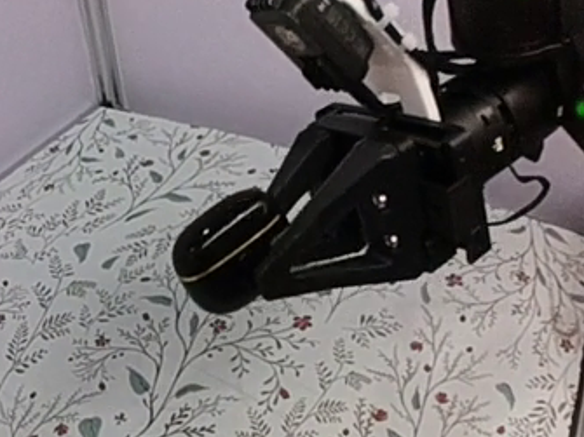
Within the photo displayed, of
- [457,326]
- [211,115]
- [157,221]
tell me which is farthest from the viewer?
[211,115]

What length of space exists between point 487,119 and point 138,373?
0.350 metres

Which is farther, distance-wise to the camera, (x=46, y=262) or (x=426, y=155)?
(x=46, y=262)

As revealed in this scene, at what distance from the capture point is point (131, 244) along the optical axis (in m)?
0.608

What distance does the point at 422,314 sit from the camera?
1.776 feet

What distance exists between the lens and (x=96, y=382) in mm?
469

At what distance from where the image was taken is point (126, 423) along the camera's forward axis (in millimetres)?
438

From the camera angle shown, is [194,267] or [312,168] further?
[312,168]

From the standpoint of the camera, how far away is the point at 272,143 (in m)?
0.841

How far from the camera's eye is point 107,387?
1.526 feet

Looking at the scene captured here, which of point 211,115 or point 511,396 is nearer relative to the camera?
point 511,396

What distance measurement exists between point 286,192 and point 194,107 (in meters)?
0.626

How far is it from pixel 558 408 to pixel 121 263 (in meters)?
0.438

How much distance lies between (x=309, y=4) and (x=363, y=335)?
1.155 ft

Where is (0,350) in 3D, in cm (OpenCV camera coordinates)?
(-26.5, 12.0, 48.9)

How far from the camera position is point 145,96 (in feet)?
2.928

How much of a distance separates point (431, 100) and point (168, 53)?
64.3cm

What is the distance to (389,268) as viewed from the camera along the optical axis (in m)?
0.265

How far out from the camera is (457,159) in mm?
244

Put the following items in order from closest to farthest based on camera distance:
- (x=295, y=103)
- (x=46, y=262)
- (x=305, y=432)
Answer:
(x=305, y=432) < (x=46, y=262) < (x=295, y=103)

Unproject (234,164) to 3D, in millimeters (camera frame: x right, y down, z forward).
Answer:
(-70, -67, 728)

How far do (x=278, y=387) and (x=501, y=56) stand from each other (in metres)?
0.314

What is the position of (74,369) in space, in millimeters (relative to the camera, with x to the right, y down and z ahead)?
(-187, 131, 478)
